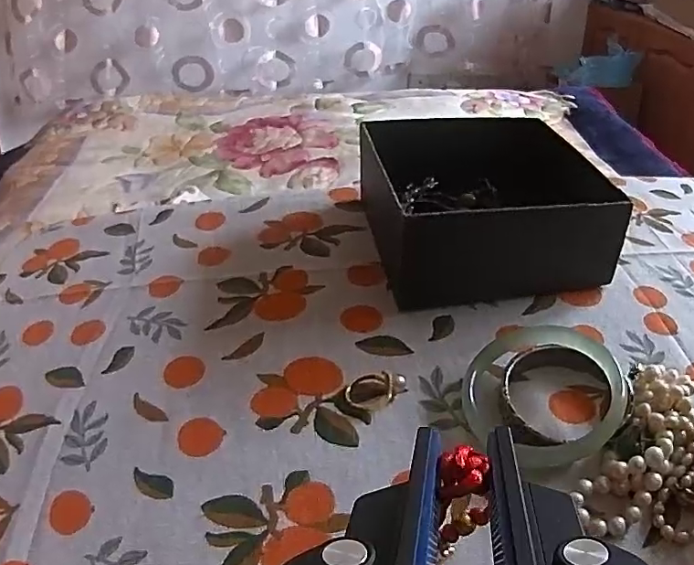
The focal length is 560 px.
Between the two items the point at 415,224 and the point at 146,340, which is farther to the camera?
the point at 146,340

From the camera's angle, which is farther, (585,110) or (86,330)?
(585,110)

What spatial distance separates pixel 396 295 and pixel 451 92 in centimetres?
124.9

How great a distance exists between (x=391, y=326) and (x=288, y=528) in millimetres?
119

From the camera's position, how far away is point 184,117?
1284mm

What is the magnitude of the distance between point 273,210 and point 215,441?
0.19 meters

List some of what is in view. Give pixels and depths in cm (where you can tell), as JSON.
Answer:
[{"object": "pale green jade bangle", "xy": [545, 337]}, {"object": "open black box", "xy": [513, 255], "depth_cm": 27.5}, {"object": "red knotted cord bracelet", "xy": [461, 474]}, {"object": "dark chain", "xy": [447, 196]}]

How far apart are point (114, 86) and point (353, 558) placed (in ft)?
7.36

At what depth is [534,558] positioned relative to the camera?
0.08m

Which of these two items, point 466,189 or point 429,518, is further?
point 466,189

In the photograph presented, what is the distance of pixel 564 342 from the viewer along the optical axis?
24.0cm

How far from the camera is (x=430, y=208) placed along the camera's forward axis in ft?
1.17

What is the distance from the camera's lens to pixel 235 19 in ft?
6.24

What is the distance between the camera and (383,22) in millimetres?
1990

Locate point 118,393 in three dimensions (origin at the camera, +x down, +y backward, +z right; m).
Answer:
(0.050, -0.248, -0.110)

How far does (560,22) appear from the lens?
202.1 cm

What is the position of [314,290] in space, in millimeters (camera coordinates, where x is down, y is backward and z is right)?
(4, -306, -18)

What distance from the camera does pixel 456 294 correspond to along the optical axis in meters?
0.28
